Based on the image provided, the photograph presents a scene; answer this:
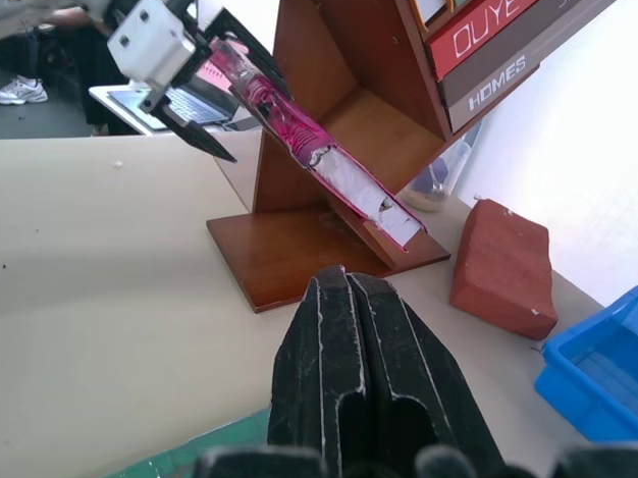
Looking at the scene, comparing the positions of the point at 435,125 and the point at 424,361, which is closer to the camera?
the point at 424,361

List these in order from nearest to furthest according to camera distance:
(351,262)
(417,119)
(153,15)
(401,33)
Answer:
(153,15) → (401,33) → (417,119) → (351,262)

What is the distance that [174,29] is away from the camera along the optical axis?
23.5cm

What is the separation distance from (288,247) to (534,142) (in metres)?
0.525

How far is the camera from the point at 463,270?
0.474 meters

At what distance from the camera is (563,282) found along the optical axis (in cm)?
59.5

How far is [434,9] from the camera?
0.935 ft

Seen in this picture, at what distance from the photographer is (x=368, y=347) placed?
0.219ft

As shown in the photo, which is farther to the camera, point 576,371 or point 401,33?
point 576,371

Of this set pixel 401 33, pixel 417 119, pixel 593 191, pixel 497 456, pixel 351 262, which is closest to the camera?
pixel 497 456

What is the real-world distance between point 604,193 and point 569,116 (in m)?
0.141

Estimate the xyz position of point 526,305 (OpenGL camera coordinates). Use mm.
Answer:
(230, -74, -446)

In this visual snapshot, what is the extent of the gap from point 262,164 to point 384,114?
15.5cm

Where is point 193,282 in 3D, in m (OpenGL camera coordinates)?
(-0.130, -0.045, -0.415)

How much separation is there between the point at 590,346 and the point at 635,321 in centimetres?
7.1

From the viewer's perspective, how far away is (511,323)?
0.460 m

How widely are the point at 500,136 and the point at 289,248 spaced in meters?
0.522

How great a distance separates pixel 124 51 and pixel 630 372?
0.576 metres

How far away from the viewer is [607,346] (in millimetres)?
469

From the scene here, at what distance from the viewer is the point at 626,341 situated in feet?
1.520

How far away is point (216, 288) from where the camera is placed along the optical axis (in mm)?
415

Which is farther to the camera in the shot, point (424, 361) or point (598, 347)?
point (598, 347)

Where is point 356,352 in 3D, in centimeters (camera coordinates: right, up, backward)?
(0.6, -1.8, -6.4)
